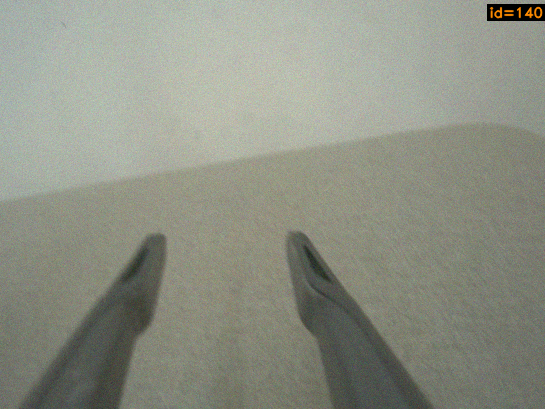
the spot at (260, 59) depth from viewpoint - 586 mm.
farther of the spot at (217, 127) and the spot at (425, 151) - The spot at (217, 127).
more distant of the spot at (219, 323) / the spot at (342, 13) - The spot at (342, 13).
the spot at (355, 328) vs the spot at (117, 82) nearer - The spot at (355, 328).
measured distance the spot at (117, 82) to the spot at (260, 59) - 283 mm.
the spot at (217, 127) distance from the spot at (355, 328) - 611 mm.
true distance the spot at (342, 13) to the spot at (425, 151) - 312 mm.
